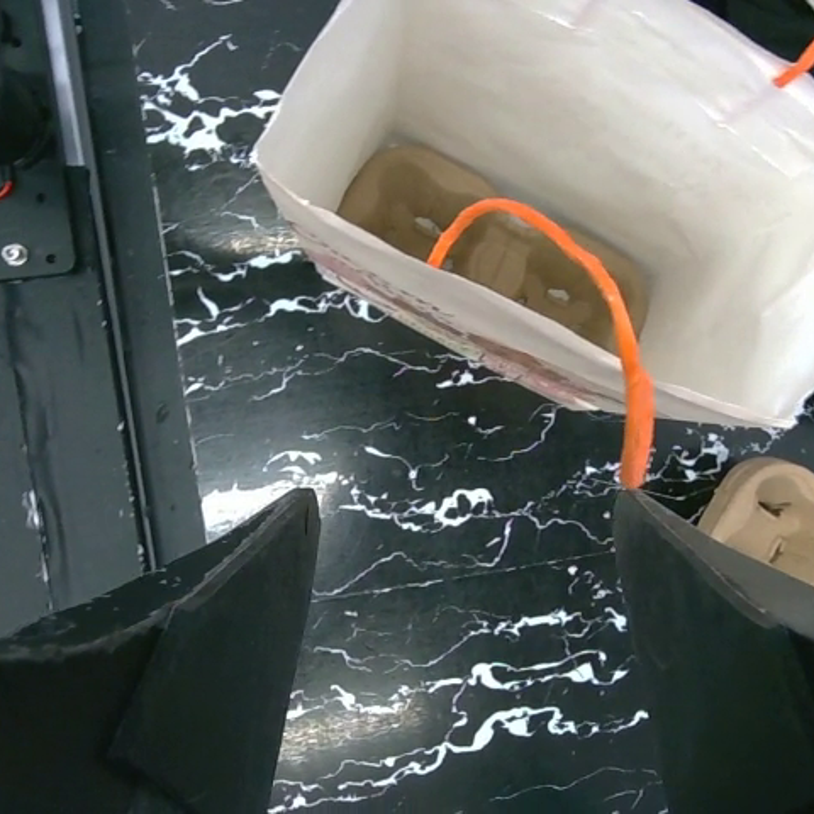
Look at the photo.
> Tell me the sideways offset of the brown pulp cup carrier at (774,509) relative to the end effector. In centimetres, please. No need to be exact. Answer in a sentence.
Laterally, the brown pulp cup carrier at (774,509) lies away from the gripper tips by 23 centimetres to the right.
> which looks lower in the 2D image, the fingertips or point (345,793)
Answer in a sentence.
In the 2D image, point (345,793) appears lower than the fingertips.
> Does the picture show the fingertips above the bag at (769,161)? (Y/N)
N.
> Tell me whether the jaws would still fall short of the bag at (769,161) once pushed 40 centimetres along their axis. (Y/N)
N
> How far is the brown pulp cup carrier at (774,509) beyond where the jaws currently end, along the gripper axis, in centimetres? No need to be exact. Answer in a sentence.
Looking down the gripper's axis, the fingertips are behind the brown pulp cup carrier at (774,509) by 19 centimetres.
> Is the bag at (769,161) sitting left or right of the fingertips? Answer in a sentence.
To reach the bag at (769,161), the hand has to go right.
